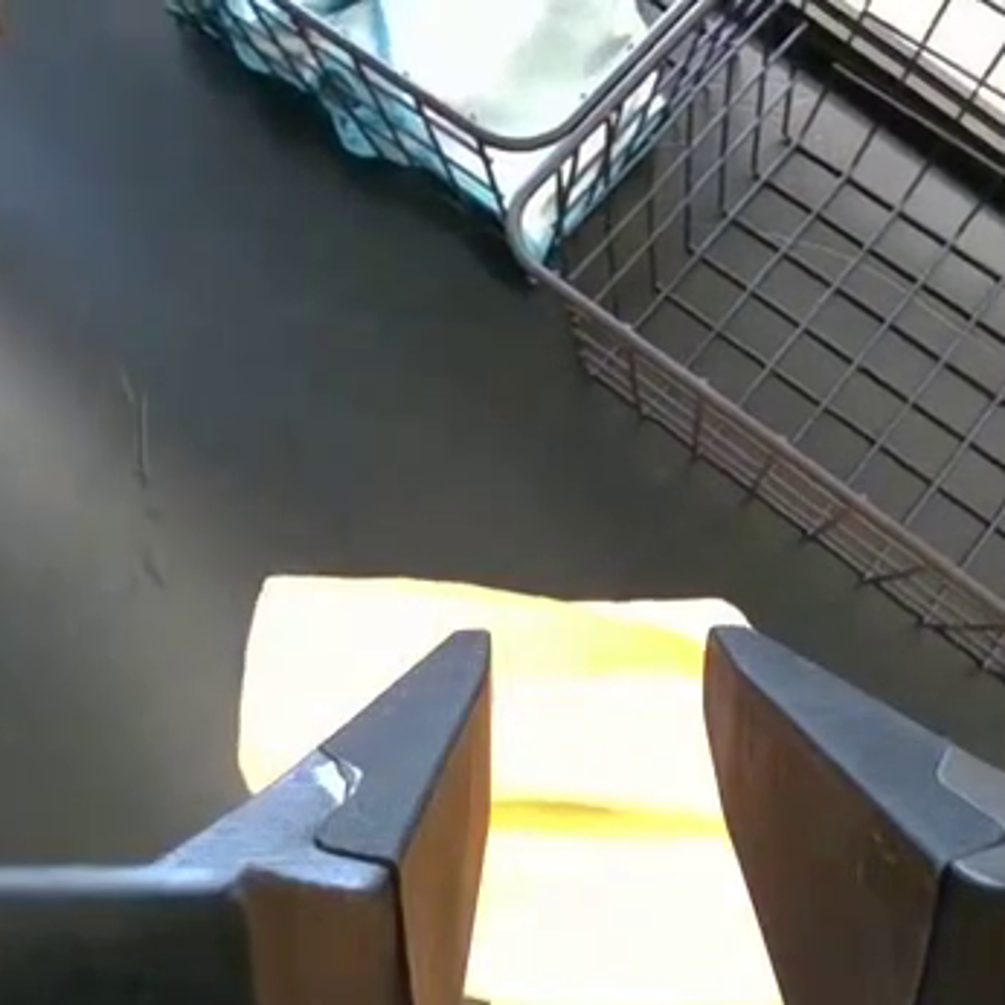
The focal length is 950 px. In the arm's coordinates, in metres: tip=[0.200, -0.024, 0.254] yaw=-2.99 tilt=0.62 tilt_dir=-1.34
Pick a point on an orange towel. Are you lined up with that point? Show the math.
Orange towel: pixel (582, 684)
Spot straight below the gripper: (599, 742)
Error right in the image ≈ -0.007 m
Error up in the image ≈ 0.021 m
Image right, in the arm's axes = (cos(yaw), sin(yaw)) = (cos(-2.99), sin(-2.99)) = (-0.989, -0.151)
Image up, in the arm's axes = (-sin(yaw), cos(yaw)) = (0.151, -0.989)
Move = error right × image right + error up × image up = -0.007 × (-0.989, -0.151) + 0.021 × (0.151, -0.989) = (0.010, -0.020) m
Goal = tip + move = (0.200, -0.024) + (0.010, -0.020) = (0.210, -0.044) m
Length of the move = √(0.010² + (-0.020)²) = 0.022 m
Lined up (within 0.02 m)? 0.022 ≥ 0.02, so no
